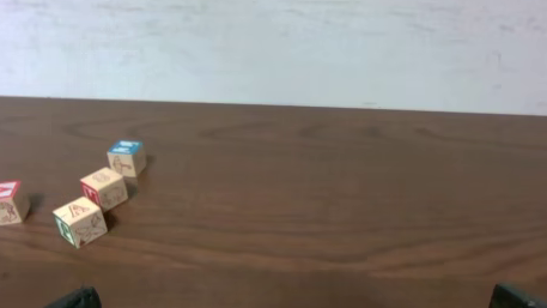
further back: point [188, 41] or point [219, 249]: Point [188, 41].
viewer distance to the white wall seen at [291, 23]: 54.4 cm.
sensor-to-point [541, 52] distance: 54.2 cm.
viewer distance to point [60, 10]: 56.3 cm.
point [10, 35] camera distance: 58.7 cm.
